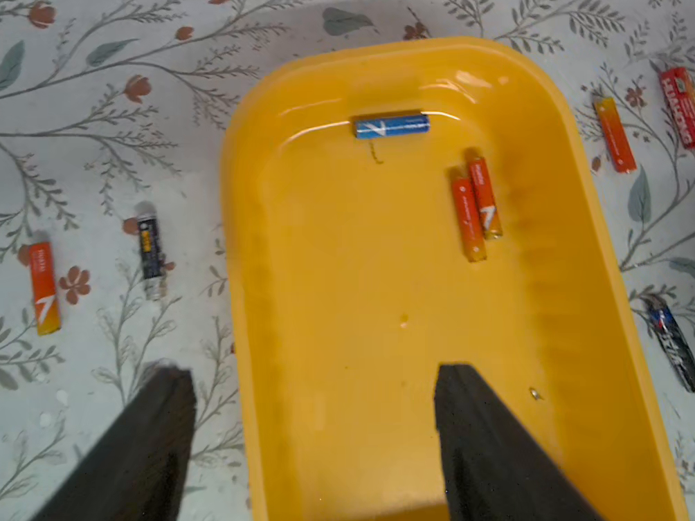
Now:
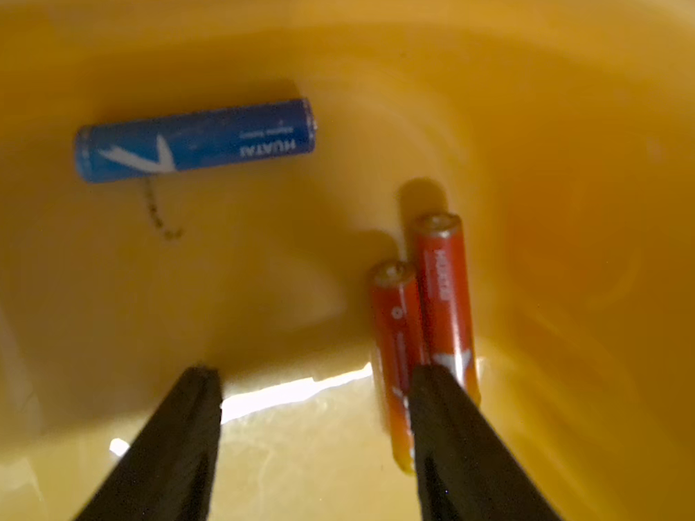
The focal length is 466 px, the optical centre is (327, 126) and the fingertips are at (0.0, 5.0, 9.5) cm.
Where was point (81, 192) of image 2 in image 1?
[350, 143]
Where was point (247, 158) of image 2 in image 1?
[408, 131]
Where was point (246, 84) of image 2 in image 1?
[405, 108]
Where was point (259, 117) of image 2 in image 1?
[411, 116]
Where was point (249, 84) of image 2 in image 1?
[406, 108]
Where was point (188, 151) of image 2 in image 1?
[390, 127]
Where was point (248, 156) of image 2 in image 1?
[409, 130]
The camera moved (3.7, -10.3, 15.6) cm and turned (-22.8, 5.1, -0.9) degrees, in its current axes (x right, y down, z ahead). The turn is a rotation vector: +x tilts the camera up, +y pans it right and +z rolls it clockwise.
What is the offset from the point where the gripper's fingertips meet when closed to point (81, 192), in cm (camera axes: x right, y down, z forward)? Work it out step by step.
Match in image 1: (350, 143)
Lens distortion: small
Without the rotation = (350, 143) rotated by (22.8, -5.1, 0.9) degrees = (309, -50)
Disparity in y = -50 − 192 = -242 px
Pixels from centre = -50 − 126 = -176 px
Depth = (focal length × move down − pixels from centre × move ahead) / disparity = (466 × (-10.3) − (-176) × 15.6) / (-242) = (-4799.8 − (-2745.6)) / (-242) = -2054.2 / (-242) = 8.5 cm
Right of the camera = (x − centre x) × depth / focal length = (81 − 327) × 8.5 / 466 = -4.5 cm
Down from the camera = (y − centre y) × depth / focal length = (192 − 126) × 8.5 / 466 = 1.2 cm
From the fingertips = (right, down, depth) − fingertips = (-4.5, 1.2, 8.5) − (0.0, 5.0, 9.5) = (-4.5, -3.8, -1.0) cm
Between the fingers? no
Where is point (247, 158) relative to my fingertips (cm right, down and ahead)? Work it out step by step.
Match in image 1: (408, 131)
Lens distortion: small
Without the rotation = (408, 131) rotated by (22.8, -5.1, 0.9) degrees = (371, -62)
Disparity in y = -62 − 158 = -220 px
Pixels from centre = -62 − 126 = -188 px
Depth = (focal length × move down − pixels from centre × move ahead) / disparity = (466 × (-10.3) − (-188) × 15.6) / (-220) = (-4799.8 − (-2932.8)) / (-220) = -1867 / (-220) = 8.5 cm
Right of the camera = (x − centre x) × depth / focal length = (247 − 327) × 8.5 / 466 = -1.5 cm
Down from the camera = (y − centre y) × depth / focal length = (158 − 126) × 8.5 / 466 = 0.6 cm
From the fingertips = (right, down, depth) − fingertips = (-1.5, 0.6, 8.5) − (0.0, 5.0, 9.5) = (-1.5, -4.4, -1.0) cm
Between the fingers? no
